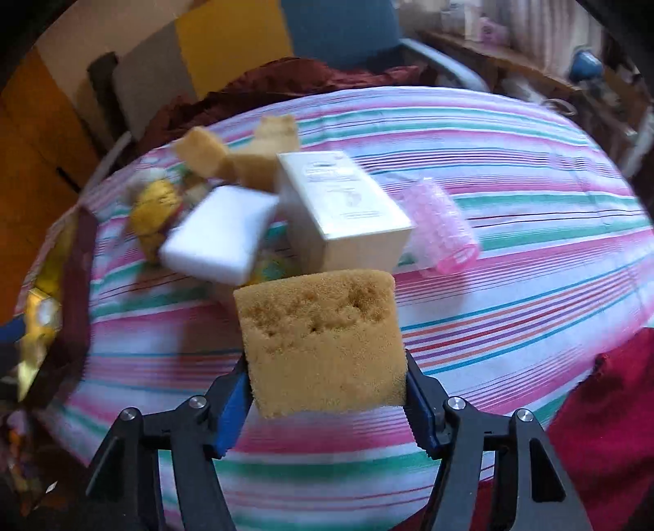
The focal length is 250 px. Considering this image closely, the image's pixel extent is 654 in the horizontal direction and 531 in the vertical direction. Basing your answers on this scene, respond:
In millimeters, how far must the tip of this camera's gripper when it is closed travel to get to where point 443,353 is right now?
74

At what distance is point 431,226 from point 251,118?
338 mm

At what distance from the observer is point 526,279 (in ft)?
0.490

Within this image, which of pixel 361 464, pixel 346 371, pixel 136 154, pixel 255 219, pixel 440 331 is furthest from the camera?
pixel 136 154

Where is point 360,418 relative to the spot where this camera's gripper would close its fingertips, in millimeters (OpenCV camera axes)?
(19, 42, 4)

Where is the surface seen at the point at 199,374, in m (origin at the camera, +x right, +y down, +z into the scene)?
(-0.092, 0.065, 0.160)

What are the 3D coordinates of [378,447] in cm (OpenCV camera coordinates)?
(3.1, 9.5, 12.3)

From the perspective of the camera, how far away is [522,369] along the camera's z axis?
124 mm

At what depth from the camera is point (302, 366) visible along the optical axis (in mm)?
96

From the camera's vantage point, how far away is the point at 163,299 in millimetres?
196

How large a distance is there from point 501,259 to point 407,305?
0.090m

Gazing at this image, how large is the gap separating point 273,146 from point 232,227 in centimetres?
9.4

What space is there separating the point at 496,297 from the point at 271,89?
0.516m

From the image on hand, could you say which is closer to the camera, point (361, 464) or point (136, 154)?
point (361, 464)

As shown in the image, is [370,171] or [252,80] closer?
[370,171]

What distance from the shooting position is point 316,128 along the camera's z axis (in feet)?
0.893

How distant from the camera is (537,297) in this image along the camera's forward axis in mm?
141

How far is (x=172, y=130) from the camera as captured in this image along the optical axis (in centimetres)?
43.6

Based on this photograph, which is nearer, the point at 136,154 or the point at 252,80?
the point at 252,80

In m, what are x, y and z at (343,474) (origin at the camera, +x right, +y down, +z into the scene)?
(0.011, 0.112, 0.118)

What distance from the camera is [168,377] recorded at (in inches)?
6.38

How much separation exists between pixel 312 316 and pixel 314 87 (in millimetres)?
501

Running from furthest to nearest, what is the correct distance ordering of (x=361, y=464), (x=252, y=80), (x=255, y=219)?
(x=252, y=80) → (x=255, y=219) → (x=361, y=464)

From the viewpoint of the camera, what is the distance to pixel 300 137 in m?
0.268

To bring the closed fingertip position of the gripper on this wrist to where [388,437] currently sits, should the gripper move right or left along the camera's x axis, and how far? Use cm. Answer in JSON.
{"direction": "right", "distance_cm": 3.6}

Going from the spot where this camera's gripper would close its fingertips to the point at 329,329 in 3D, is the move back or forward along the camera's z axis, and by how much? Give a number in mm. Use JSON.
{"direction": "back", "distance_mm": 28}

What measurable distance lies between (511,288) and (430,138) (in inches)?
7.53
